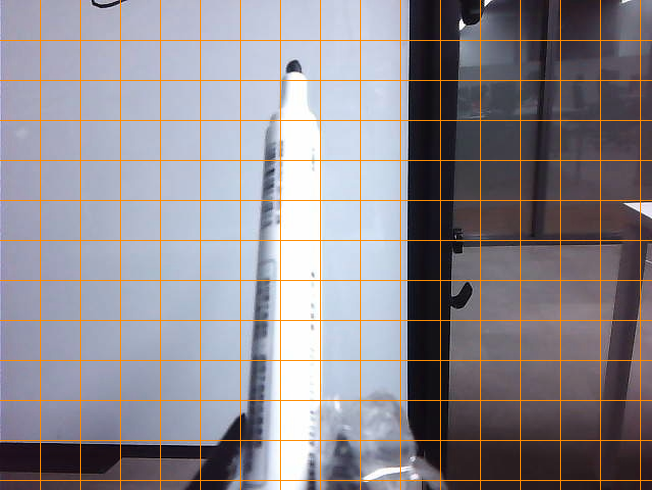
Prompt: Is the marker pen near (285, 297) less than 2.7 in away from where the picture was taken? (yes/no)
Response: no

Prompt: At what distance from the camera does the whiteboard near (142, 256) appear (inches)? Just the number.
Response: 17.2

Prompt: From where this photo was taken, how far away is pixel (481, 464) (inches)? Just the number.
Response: 52.6

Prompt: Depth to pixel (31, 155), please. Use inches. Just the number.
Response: 16.1

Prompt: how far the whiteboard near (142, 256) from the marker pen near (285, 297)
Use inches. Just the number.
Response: 14.9

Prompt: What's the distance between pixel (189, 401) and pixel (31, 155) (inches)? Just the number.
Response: 11.0

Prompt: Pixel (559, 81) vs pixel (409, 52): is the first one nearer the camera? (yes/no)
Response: no

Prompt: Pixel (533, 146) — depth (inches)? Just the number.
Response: 108.6

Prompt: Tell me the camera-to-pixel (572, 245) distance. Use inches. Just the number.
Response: 117.1

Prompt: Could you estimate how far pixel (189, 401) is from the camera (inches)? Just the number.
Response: 19.0

